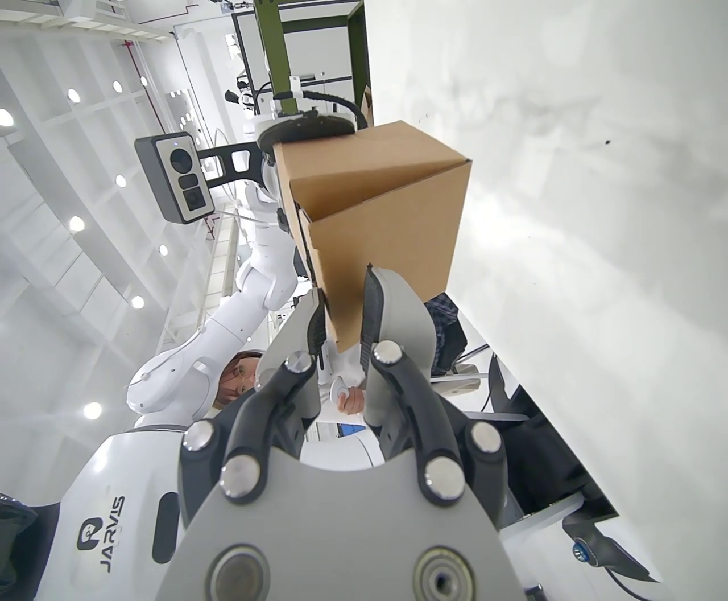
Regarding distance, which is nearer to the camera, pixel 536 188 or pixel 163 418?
pixel 536 188

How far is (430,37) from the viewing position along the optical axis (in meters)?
0.294

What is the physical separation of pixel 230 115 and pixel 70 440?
227.42 inches

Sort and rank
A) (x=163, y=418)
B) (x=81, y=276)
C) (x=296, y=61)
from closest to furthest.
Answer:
(x=163, y=418)
(x=296, y=61)
(x=81, y=276)

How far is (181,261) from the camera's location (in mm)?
5404

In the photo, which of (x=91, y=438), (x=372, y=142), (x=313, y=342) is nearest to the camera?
(x=313, y=342)

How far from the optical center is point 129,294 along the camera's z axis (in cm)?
416.3

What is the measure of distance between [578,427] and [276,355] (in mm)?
310

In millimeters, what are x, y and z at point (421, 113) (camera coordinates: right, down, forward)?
(89, -238, 362)

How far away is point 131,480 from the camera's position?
30.2 centimetres

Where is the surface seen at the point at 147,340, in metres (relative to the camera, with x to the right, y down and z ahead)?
(-3.333, 0.850, 4.208)

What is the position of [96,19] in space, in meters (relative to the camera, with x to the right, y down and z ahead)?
(-3.756, -3.892, 3.336)

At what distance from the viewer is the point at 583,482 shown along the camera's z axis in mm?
547

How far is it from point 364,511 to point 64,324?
192.37 inches

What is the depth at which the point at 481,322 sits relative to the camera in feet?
1.235

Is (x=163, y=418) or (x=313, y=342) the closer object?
(x=313, y=342)

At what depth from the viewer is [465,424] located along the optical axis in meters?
0.070

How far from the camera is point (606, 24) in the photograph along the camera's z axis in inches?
5.33

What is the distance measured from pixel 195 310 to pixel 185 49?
4.877 meters

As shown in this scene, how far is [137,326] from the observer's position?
411.8 cm

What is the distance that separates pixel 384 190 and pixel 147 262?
5.620 m

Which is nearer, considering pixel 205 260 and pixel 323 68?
pixel 323 68

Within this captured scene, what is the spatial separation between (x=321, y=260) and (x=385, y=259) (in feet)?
0.113
